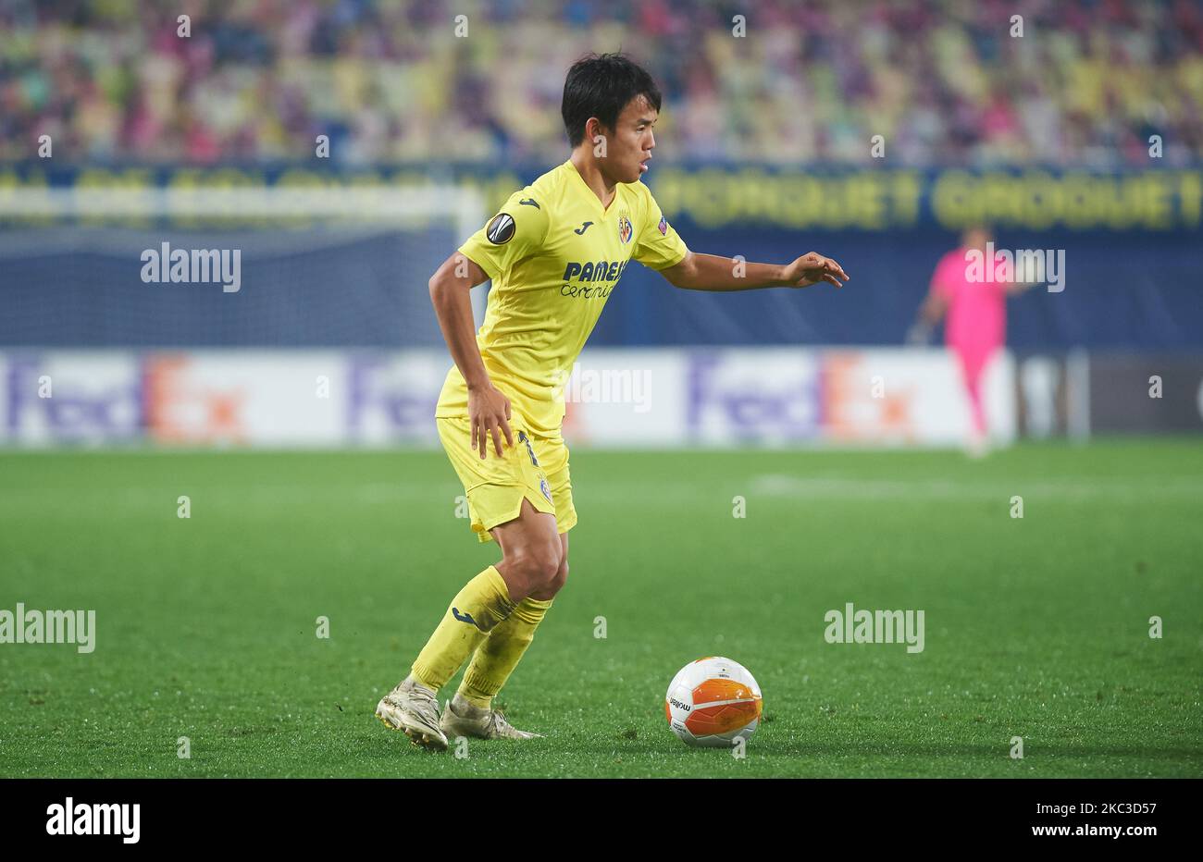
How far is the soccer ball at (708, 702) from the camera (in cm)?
975.0
